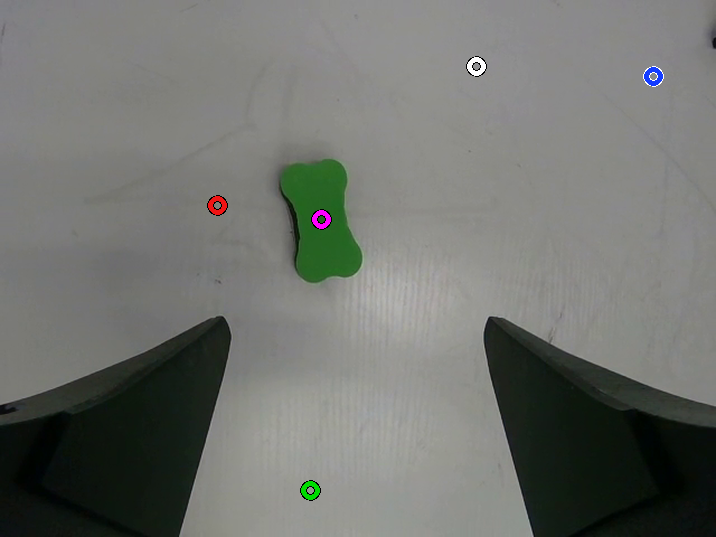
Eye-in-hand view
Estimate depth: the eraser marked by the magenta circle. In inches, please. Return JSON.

{"answer_in": 10.3}

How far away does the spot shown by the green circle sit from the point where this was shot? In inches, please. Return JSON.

{"answer_in": 11.2}

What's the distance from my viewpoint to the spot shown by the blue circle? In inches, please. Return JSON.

{"answer_in": 13.2}

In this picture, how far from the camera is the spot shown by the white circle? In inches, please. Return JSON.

{"answer_in": 11.9}

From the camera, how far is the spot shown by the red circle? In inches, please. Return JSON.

{"answer_in": 10.5}

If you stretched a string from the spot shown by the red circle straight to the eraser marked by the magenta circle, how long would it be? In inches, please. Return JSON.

{"answer_in": 2.5}

